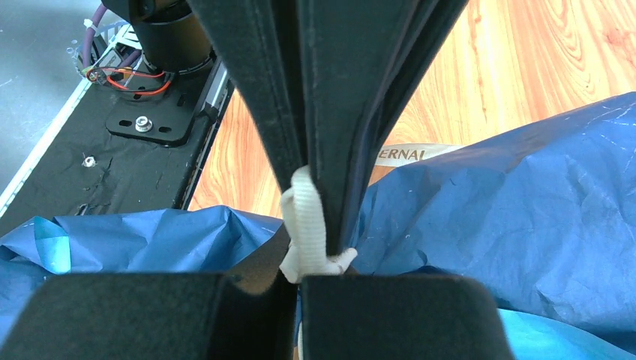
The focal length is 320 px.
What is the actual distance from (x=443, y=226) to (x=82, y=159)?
276 mm

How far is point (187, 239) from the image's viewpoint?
186mm

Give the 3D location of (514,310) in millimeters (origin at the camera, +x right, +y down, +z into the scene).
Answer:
(88, 58, 140)

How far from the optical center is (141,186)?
10.09 inches

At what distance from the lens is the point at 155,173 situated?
0.862ft

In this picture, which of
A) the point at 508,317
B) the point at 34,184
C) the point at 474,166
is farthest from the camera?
the point at 34,184

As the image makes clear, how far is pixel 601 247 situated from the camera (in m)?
0.151

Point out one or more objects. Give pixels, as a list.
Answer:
- flat woven cream band (306, 226)

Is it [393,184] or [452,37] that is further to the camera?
[452,37]

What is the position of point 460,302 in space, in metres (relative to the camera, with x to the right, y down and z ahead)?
(0.015, 0.012, 0.032)

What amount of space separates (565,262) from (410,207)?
0.249 feet

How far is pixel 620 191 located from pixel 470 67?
9.22 inches

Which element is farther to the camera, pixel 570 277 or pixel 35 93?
pixel 35 93

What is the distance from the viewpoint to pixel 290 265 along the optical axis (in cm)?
7.9

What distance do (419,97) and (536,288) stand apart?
222 millimetres

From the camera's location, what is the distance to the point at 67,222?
19.6 centimetres

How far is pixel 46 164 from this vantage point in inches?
10.11

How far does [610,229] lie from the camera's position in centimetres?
15.3
